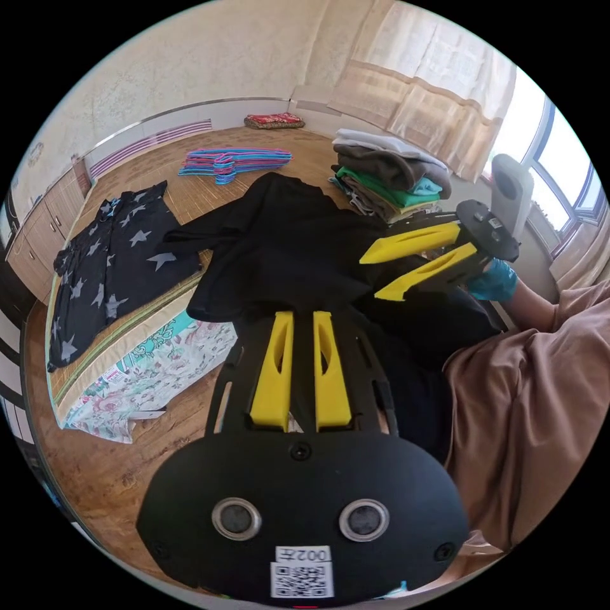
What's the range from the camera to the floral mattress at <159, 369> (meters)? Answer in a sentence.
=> The distance between the lens and the floral mattress at <159, 369> is 0.291 m.
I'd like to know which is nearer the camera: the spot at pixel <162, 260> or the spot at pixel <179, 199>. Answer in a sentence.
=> Weighing the spot at pixel <162, 260> against the spot at pixel <179, 199> for camera distance, the nearer is the spot at pixel <162, 260>.
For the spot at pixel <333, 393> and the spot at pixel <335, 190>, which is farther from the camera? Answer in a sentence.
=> When the spot at pixel <333, 393> and the spot at pixel <335, 190> are compared by camera distance, the farther is the spot at pixel <335, 190>.
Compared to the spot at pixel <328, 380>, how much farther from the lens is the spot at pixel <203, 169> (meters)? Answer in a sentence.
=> With the spot at pixel <328, 380> set to zero depth, the spot at pixel <203, 169> sits at 0.427 m.
